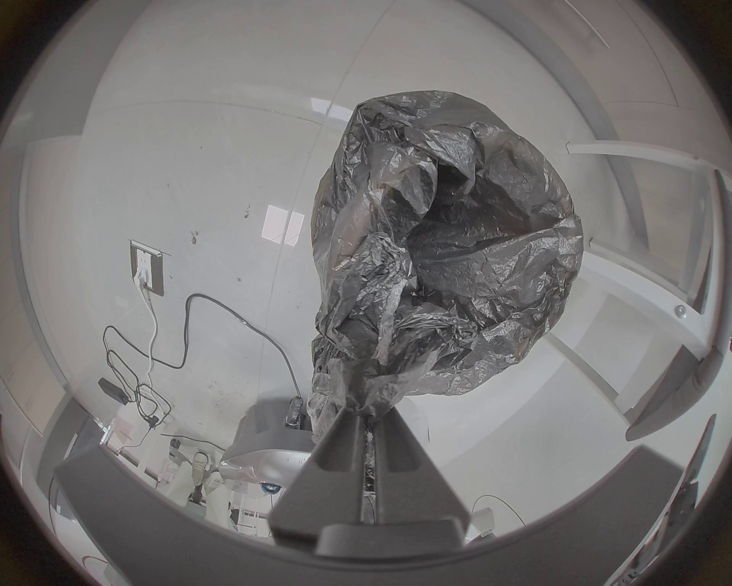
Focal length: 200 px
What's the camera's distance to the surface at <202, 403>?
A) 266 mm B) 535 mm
B
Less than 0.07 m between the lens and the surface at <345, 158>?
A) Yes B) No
B
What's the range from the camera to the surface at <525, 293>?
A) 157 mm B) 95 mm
A
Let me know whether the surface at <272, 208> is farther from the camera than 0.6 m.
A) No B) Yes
A
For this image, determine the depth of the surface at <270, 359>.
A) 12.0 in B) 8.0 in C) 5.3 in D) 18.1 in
D
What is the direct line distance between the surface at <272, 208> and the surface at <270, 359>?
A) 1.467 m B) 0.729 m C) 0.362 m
C
